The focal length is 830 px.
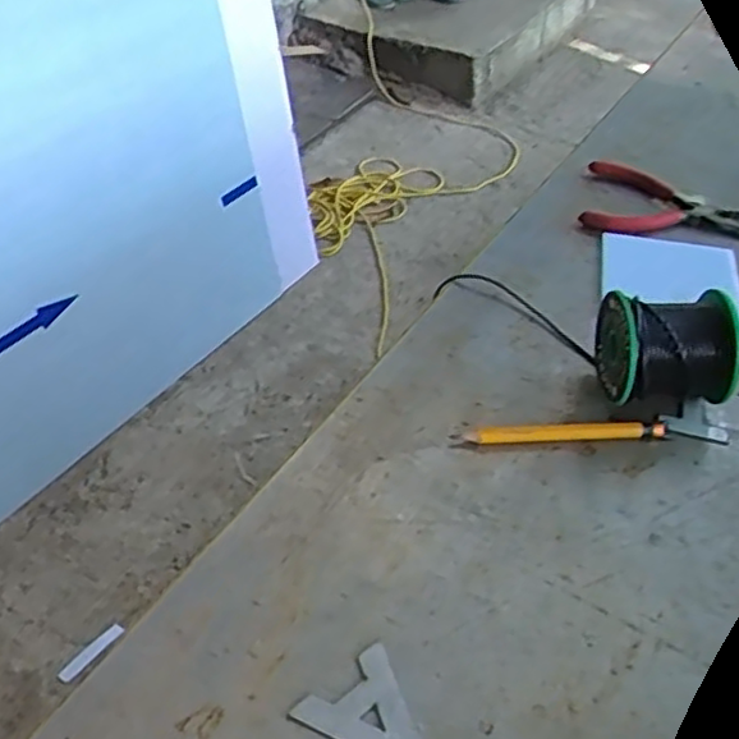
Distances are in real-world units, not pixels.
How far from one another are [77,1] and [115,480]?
76.3 cm

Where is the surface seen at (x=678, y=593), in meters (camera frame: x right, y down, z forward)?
(0.159, 0.115, 0.427)

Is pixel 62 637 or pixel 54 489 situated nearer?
pixel 62 637

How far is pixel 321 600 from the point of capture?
0.42 m

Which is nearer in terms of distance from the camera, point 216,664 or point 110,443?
point 216,664

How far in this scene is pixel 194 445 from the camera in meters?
1.51

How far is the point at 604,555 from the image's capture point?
17.47 inches

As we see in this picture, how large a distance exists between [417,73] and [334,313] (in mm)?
1117

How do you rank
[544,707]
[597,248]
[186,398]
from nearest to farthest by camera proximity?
[544,707] → [597,248] → [186,398]

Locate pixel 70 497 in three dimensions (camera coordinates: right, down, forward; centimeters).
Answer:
(-50.3, 21.6, 141.4)

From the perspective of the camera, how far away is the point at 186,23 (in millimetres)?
1219

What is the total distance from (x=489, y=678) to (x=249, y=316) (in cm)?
145.5

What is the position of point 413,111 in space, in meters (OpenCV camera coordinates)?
(0.139, -0.814, 2.605)

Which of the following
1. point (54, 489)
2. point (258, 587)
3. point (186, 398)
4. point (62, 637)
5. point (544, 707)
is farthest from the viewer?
point (186, 398)

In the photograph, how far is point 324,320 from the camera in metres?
1.82

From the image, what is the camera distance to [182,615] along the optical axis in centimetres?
41.3

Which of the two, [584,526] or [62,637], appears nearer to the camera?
[584,526]

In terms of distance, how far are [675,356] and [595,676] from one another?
205 millimetres

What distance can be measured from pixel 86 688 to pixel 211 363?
1.30 metres

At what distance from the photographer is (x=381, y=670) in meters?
0.39

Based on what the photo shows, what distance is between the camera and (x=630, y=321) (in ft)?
1.60

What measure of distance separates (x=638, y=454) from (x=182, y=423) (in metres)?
1.16

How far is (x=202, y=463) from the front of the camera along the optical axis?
4.867 ft
